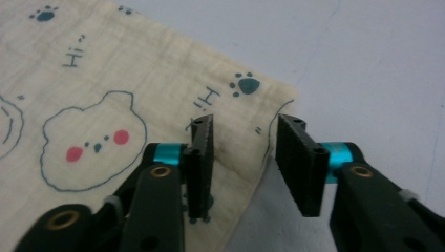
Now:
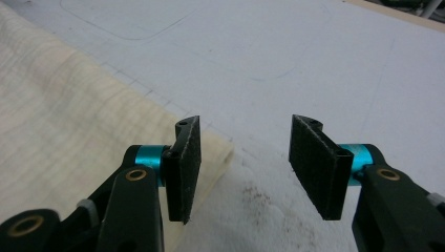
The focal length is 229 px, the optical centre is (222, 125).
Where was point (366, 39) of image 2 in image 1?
[405, 43]
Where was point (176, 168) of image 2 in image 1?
on the gripper
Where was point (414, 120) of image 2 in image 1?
out of view
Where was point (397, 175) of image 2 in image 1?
on the gripper
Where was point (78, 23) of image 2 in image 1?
out of view
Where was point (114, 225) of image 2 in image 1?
on the gripper
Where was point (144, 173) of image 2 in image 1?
on the gripper
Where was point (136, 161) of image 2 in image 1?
on the gripper
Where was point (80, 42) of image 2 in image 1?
out of view
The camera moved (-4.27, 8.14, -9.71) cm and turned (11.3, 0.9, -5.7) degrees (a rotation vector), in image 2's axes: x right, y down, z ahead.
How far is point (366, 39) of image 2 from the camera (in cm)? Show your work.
Same point in image 1: (405, 43)
Lens distortion: small
With the camera's turn undone = (405, 43) rotated by (-11.3, -0.9, 5.7) degrees = (397, 109)
Disparity in y = 109 - 39 = 70 px
Pixels from centre = 109 - 125 = -16 px
Depth = (focal length × move down - pixels from centre × move ahead) / disparity = (229 × 8.14 - (-16) × (-9.71)) / 70 = (1864.06 - 155.36) / 70 = 1708.7 / 70 = 24.4 cm
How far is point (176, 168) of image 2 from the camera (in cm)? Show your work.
Same point in image 1: it moves with the camera, so can't triangulate
Depth ≈ 7.0 cm
